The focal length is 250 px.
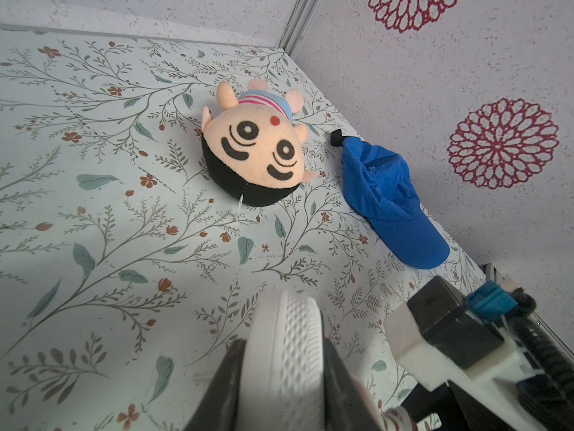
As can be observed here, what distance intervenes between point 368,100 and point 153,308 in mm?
638

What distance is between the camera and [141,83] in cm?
32.9

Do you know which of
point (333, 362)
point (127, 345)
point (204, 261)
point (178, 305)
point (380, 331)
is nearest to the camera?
point (333, 362)

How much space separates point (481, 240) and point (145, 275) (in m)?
0.718

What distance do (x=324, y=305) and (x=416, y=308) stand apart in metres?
0.160

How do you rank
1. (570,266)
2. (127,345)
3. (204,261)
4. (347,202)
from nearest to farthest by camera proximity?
(127,345) < (204,261) < (347,202) < (570,266)

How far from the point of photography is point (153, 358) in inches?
7.37

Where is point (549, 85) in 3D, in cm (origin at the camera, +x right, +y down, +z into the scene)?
(47.7, -22.1, 44.2)

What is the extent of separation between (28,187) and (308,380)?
26.6cm

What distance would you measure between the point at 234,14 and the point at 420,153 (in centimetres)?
52.0

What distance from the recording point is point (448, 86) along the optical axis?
1.725 ft

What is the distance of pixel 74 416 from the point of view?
154 mm

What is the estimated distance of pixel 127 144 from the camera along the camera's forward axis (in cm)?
27.2

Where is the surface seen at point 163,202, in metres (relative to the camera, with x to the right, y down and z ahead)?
(-0.128, -0.012, 0.257)

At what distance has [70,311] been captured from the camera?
178 mm

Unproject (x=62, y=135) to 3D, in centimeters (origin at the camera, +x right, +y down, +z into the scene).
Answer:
(-22.0, -7.3, 24.0)

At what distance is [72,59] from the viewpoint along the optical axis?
293mm

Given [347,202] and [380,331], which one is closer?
[380,331]

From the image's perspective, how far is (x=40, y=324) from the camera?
0.168 meters

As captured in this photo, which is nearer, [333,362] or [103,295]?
[333,362]

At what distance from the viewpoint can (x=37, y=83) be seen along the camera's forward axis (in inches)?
10.09

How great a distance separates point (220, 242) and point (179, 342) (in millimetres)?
96

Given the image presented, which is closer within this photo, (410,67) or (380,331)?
(380,331)
